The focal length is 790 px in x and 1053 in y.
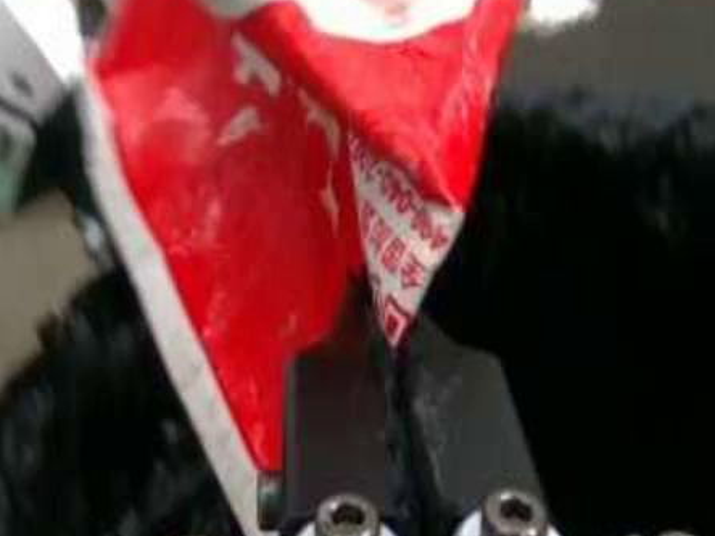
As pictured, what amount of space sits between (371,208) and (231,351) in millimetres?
38

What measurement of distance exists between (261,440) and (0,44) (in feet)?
0.48

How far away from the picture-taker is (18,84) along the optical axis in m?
0.23

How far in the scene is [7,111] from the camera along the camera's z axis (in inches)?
8.87

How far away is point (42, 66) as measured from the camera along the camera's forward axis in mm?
231

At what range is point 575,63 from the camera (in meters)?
0.92

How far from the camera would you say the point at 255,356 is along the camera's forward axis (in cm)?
13.8

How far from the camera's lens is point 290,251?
0.466 feet

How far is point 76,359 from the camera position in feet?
0.78

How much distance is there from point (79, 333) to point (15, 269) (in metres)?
0.60

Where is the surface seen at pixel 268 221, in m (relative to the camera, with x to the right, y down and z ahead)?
(-0.017, -0.006, 0.145)

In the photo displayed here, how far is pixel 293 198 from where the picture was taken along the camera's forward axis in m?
0.14

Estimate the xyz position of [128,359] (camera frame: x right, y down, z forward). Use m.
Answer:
(-0.075, 0.023, 0.250)

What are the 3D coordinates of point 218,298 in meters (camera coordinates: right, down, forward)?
(-0.026, 0.004, 0.143)

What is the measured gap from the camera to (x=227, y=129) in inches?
6.01
